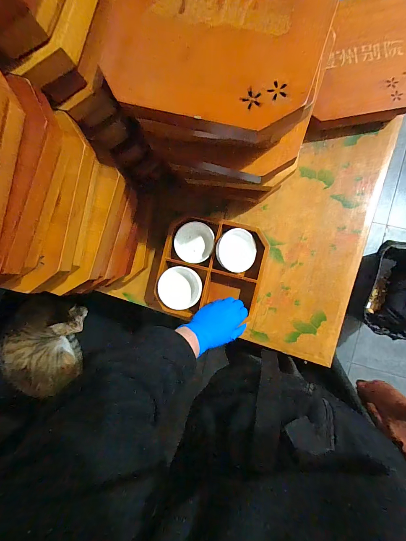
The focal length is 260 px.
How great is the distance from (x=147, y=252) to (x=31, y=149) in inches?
12.36

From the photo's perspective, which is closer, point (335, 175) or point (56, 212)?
point (56, 212)

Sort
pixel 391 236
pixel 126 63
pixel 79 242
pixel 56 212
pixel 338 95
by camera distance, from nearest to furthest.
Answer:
pixel 126 63
pixel 56 212
pixel 79 242
pixel 338 95
pixel 391 236

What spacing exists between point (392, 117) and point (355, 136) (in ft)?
0.211

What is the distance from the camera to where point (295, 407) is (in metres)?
0.329

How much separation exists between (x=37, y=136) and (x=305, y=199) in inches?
18.86

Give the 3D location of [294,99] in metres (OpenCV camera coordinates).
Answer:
(0.087, -0.162, 0.252)

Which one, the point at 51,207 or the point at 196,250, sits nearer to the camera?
the point at 51,207

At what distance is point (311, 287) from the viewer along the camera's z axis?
1.806 feet

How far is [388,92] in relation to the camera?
48.4 centimetres

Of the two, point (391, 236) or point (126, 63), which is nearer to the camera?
point (126, 63)

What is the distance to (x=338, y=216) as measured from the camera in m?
0.543

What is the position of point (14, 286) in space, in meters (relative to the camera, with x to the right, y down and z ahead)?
(-0.227, 0.019, 0.318)

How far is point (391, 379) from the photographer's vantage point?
1.135m

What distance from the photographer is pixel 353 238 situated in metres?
0.534

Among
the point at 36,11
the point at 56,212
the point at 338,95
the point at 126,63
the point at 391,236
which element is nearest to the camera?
the point at 36,11

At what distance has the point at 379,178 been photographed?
0.545 metres

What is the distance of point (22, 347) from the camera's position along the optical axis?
807 millimetres

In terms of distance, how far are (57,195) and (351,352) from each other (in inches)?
49.21

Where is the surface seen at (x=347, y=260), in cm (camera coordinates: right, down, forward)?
(29.2, -2.1, 53.6)

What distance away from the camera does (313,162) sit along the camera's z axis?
559mm

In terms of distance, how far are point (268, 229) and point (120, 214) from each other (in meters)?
0.302

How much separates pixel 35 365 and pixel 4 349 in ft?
0.444
